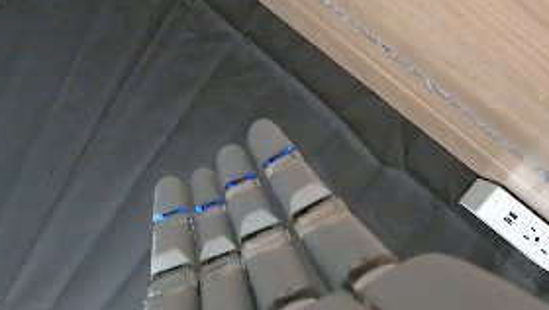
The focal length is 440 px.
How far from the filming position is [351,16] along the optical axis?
422mm

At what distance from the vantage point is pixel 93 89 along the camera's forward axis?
0.72m

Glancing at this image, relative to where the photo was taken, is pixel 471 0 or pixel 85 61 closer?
pixel 471 0

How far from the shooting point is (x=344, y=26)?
18.70 inches

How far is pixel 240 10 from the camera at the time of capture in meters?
0.71

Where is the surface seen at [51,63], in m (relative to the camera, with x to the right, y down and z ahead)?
(-0.378, -0.140, 0.724)

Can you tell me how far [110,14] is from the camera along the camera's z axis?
71.7cm

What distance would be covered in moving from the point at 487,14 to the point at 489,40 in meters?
0.03

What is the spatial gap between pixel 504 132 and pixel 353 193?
12.68 inches

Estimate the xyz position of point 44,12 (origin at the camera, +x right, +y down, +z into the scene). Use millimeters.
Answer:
(-385, -215, 719)

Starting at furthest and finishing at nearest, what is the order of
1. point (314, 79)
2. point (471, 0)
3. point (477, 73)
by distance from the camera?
point (314, 79) → point (477, 73) → point (471, 0)

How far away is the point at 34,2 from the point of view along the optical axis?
71.9 centimetres

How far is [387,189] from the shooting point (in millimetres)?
713

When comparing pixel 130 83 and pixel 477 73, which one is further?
pixel 130 83

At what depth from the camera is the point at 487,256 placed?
0.71 m

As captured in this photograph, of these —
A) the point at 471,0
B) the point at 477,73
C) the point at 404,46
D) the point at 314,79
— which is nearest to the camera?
the point at 471,0

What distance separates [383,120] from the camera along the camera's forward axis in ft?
2.33

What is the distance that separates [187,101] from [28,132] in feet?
0.96

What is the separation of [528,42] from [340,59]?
16.92 inches

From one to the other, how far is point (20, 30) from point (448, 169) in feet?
2.36

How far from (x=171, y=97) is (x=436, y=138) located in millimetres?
407

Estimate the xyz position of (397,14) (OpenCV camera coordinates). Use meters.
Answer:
(0.082, -0.087, 0.337)
